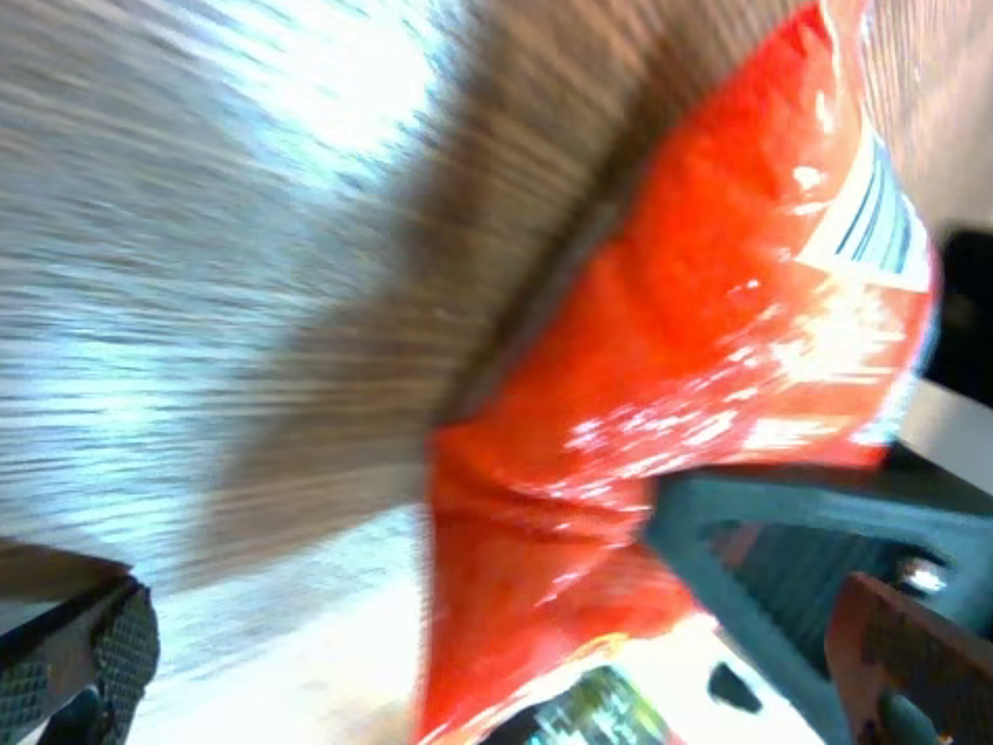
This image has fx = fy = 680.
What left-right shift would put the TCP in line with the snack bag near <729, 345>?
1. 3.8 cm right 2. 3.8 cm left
1. 3.8 cm right

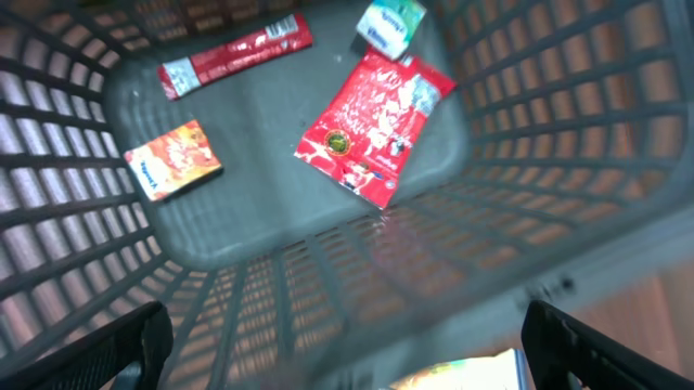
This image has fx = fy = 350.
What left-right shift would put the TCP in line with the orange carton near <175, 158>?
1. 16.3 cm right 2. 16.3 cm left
2. 16.3 cm left

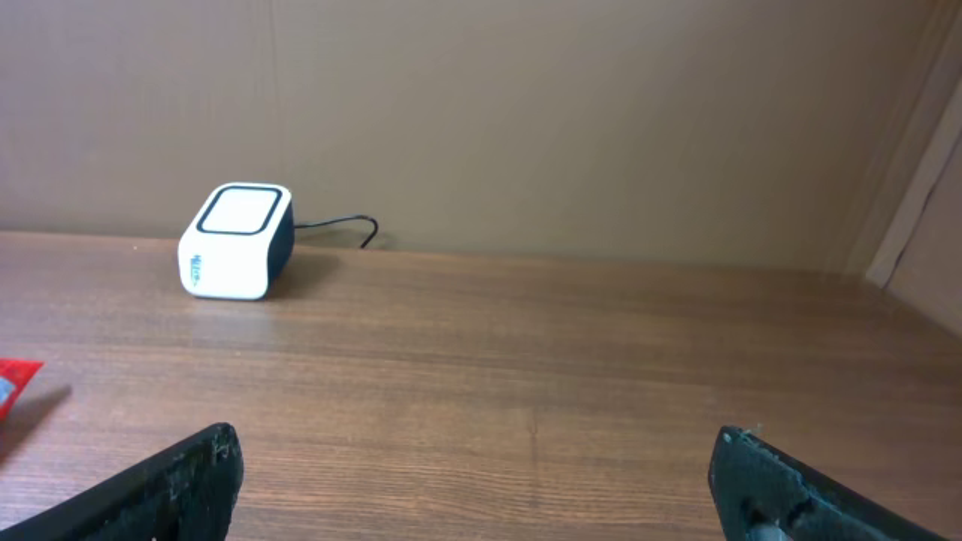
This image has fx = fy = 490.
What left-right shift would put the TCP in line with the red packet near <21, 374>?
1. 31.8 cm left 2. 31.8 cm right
1. 31.8 cm left

